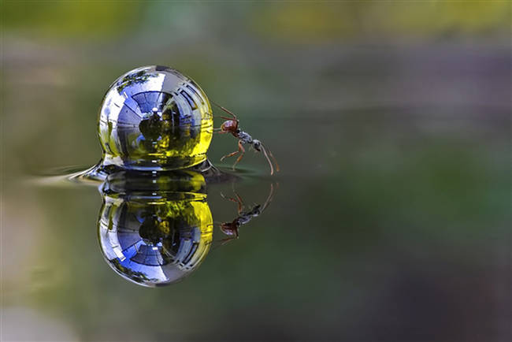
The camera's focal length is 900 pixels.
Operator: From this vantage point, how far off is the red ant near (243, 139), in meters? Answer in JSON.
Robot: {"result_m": 0.103}
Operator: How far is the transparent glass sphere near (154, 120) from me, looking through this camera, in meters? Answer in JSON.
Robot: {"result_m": 0.087}
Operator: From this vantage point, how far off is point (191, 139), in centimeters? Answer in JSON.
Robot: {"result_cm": 8.9}
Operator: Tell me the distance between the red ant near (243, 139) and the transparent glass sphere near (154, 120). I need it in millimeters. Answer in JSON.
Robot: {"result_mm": 18}
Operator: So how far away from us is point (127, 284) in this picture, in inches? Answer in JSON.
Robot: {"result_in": 2.7}
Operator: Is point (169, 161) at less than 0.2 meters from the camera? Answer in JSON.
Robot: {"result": true}
